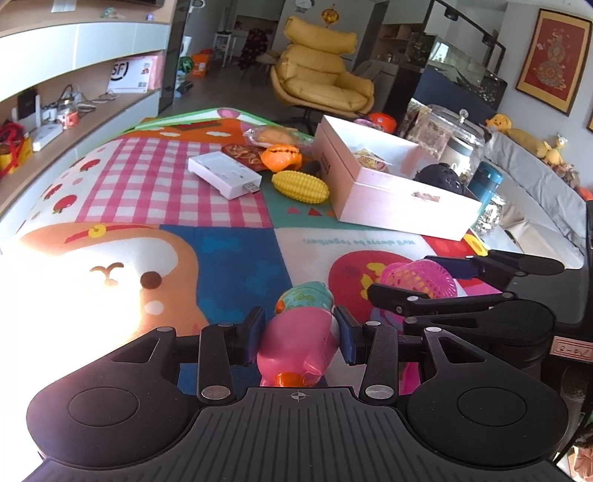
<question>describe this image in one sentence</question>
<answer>A black gripper holds a pink and teal toy above a colourful mat in a living room, with a pink box, some toys and a yellow armchair further back.</answer>
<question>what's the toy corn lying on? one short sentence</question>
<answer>The toy corn is lying on the colourful play mat.</answer>
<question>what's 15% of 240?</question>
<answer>36</answer>
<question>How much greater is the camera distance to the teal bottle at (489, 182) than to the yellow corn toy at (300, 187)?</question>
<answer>The teal bottle at (489, 182) is farther by 0.160 m.</answer>
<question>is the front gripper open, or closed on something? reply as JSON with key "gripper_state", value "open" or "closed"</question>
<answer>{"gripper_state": "closed"}</answer>
